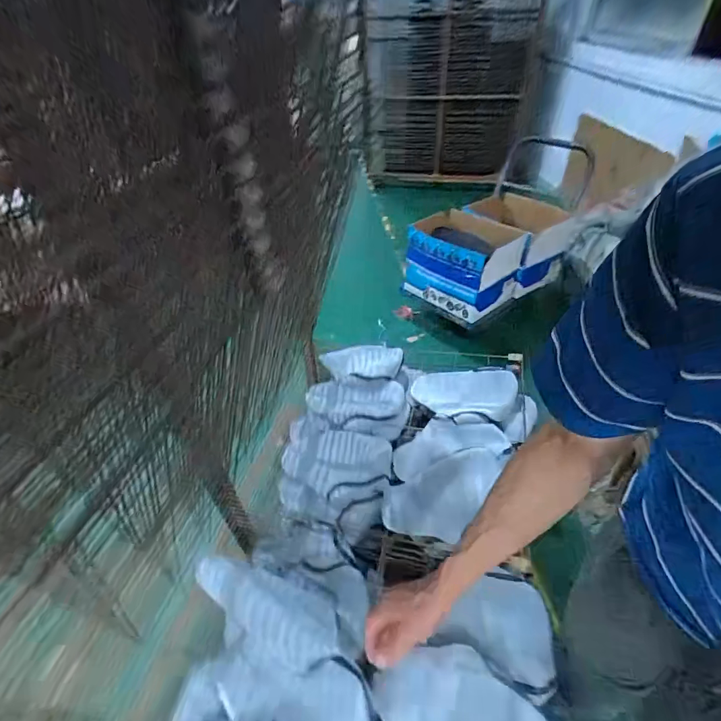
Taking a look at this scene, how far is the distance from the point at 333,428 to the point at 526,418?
0.517 metres

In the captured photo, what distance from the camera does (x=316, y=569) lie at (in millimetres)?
833

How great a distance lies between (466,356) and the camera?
47.23 inches

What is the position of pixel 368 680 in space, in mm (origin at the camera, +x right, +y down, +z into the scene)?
(14, 536, 660)

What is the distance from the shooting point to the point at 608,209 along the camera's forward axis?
2.163 m

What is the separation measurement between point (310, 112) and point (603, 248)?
191.6 cm

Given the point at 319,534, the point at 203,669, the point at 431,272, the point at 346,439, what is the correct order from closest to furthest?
the point at 203,669 → the point at 319,534 → the point at 346,439 → the point at 431,272

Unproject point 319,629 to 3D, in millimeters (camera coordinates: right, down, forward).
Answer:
(-75, 485, 711)

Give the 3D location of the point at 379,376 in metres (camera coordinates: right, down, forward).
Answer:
(0.053, 0.045, 1.128)

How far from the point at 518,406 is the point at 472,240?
4.048ft

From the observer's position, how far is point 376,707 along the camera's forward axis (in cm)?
63.7

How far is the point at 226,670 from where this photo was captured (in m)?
0.710

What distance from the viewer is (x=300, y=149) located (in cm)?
86.4

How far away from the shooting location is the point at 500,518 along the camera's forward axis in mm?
458

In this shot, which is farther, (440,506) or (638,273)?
(440,506)

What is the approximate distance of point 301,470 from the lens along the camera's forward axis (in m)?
1.029

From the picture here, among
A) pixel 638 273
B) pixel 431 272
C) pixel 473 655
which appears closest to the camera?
pixel 638 273

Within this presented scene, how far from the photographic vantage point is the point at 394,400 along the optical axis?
3.522ft

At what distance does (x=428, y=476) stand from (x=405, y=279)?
51.54 inches

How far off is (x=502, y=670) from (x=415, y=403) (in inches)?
25.23

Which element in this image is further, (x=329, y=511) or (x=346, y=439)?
(x=346, y=439)

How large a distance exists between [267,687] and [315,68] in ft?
3.451

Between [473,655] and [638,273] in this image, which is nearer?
[638,273]
